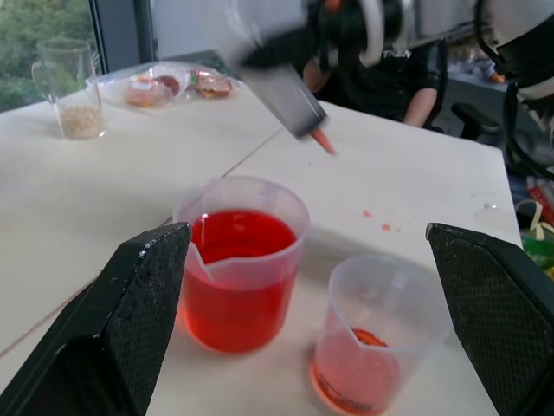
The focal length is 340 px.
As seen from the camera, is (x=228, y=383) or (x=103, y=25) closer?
(x=228, y=383)

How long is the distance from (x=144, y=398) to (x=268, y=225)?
20.8cm

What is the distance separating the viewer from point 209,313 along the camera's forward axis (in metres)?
0.23

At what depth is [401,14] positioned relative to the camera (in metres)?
0.22

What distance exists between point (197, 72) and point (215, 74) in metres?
0.04

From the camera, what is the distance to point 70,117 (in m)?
0.48

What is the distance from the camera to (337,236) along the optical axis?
0.38 m

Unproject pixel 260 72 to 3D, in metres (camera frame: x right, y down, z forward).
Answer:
(-0.010, -0.086, 0.215)

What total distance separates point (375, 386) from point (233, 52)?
0.22m

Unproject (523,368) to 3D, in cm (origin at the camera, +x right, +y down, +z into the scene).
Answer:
(4.6, 3.0, 6.3)

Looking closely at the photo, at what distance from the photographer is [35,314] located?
0.27 meters

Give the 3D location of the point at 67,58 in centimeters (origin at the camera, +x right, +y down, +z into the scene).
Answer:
(-27.5, -19.8, 44.5)

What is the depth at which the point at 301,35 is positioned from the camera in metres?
0.20

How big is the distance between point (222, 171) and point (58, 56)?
0.844 ft

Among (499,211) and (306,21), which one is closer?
(306,21)

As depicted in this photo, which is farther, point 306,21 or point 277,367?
point 277,367

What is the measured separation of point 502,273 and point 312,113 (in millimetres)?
196

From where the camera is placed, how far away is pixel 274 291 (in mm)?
233

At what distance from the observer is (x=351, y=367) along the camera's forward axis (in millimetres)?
207

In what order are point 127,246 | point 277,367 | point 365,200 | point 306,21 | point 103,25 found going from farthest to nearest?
point 103,25 → point 365,200 → point 277,367 → point 306,21 → point 127,246

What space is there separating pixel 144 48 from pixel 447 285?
111.5 cm

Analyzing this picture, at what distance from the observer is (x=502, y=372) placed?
0.224 ft

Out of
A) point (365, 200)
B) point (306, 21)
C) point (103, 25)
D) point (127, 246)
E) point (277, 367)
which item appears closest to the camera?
point (127, 246)
